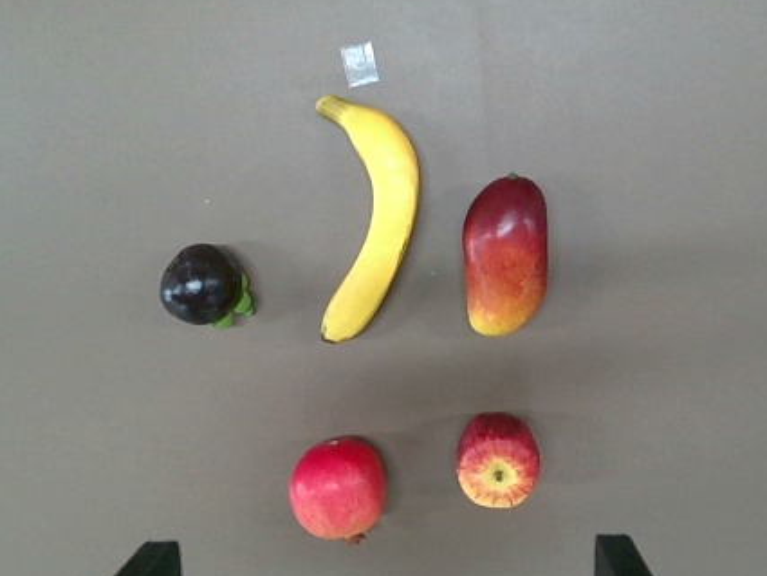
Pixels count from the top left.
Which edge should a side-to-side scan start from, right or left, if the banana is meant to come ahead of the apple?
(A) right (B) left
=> (B)
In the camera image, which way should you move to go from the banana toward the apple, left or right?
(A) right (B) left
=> (A)
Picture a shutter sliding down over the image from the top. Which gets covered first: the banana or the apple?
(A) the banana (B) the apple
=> (A)
